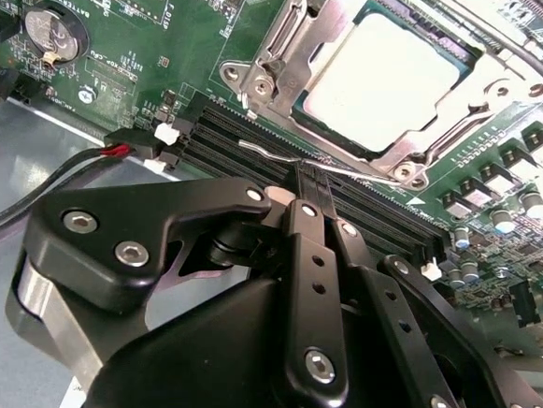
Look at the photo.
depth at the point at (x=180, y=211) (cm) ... 9
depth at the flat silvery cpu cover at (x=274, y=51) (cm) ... 13
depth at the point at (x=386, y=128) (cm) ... 14
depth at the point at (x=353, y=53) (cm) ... 12
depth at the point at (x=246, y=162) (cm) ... 17
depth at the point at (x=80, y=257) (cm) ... 7
